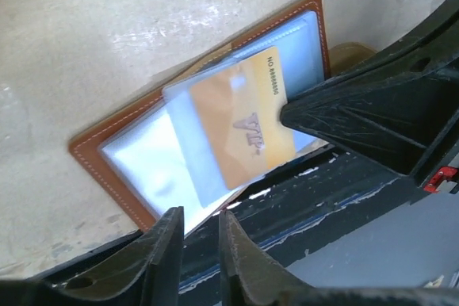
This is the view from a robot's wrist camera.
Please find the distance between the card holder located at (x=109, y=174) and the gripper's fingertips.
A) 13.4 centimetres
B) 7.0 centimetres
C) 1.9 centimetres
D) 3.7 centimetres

B) 7.0 centimetres

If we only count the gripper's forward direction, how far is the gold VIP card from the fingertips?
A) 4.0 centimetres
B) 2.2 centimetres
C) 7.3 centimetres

C) 7.3 centimetres

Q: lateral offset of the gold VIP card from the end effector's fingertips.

right by 1.9 centimetres

